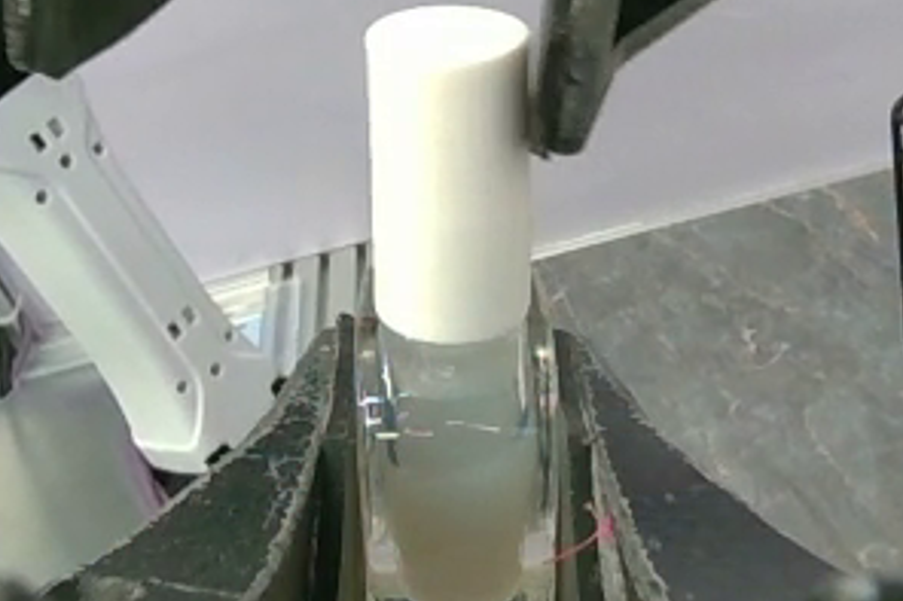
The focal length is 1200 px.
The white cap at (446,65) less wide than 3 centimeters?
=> yes
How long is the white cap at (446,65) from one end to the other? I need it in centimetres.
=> approx. 3.3 centimeters
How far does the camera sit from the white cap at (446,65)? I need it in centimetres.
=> approx. 10.6 centimeters
